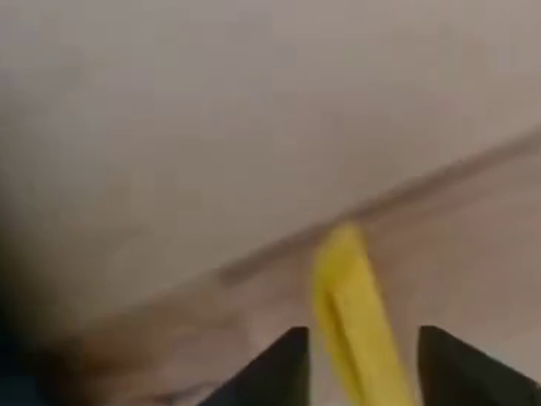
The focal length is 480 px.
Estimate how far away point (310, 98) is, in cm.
11.9
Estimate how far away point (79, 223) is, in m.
0.131
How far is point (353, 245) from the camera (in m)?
0.124
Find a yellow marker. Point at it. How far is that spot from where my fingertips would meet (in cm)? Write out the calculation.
Where the fingertips would meet: at (368, 351), depth ≈ 11.0 cm
Yellow marker: at (368, 385), depth ≈ 12.6 cm
Ahead = object depth - fingertip depth = 12.6 - 11.0 = 1.6 cm
Right of the fingertips ≈ 0.1 cm
Down from the fingertips ≈ 1.2 cm
Straight-line distance = sqrt(ahead^2 + right^2 + down^2) = sqrt(1.6^2 + 0.1^2 + 1.2^2) = 2.0 cm
